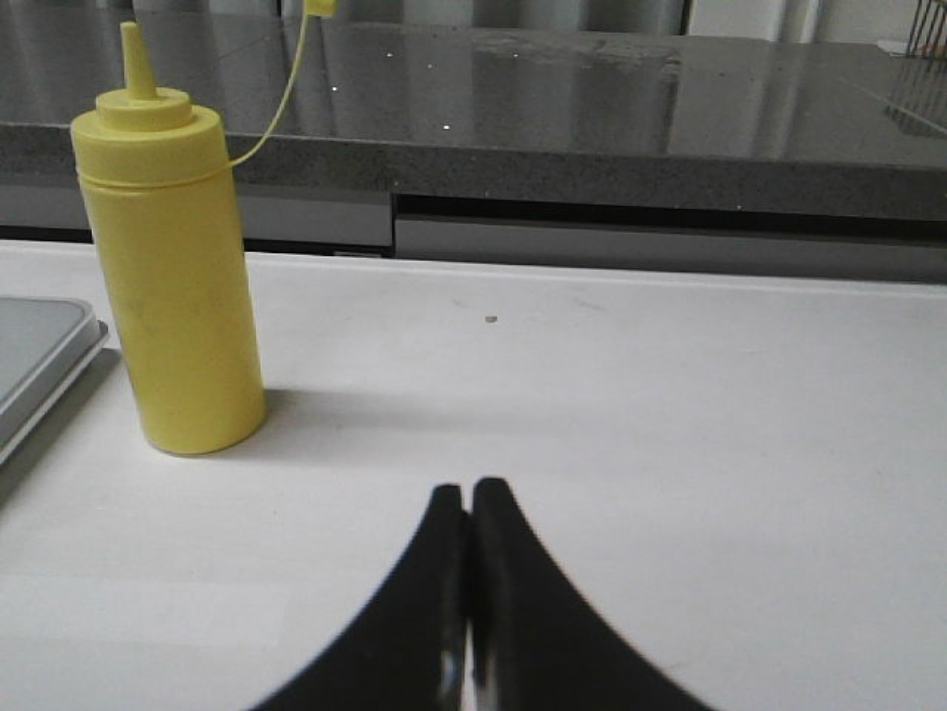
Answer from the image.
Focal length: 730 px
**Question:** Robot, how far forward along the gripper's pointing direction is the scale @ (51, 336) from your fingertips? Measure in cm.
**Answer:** 27.3 cm

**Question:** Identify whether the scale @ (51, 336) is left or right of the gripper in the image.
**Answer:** left

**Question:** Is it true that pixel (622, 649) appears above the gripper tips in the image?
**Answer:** no

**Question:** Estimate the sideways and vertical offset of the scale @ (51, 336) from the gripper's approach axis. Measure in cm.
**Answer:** left 23.1 cm and down 6.8 cm

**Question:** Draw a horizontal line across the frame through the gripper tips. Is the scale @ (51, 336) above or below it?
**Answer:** above

